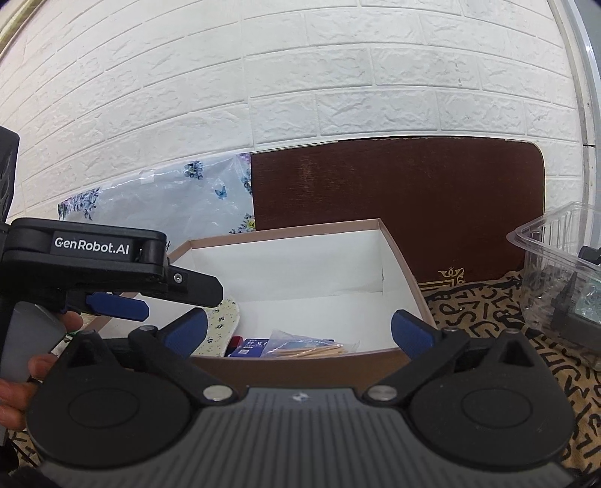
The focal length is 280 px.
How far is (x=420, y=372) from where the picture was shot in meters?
0.06

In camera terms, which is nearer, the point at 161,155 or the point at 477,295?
the point at 477,295

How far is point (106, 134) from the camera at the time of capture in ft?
1.34

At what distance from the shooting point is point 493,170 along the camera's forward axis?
1.175ft

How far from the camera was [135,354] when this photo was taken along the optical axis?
0.07 m

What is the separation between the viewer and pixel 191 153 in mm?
418

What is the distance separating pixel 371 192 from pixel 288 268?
16.1 centimetres

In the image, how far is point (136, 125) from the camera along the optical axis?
404 millimetres

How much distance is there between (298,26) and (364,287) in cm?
42.6

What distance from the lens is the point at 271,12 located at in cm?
33.7

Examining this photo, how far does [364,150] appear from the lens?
37.1cm

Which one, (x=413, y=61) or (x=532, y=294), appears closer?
(x=532, y=294)

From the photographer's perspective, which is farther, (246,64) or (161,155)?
(161,155)

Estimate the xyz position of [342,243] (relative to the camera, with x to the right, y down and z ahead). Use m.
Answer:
(0.052, -0.006, 0.379)

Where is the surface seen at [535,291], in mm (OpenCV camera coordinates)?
(287, 54, 256)

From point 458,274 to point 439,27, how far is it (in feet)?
1.41

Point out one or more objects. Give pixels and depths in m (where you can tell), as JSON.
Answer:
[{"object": "toothpick bag", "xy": [308, 349]}, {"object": "patterned cloth", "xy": [488, 315], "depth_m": 0.310}, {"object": "box", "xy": [398, 259]}]

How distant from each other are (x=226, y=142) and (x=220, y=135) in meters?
0.02
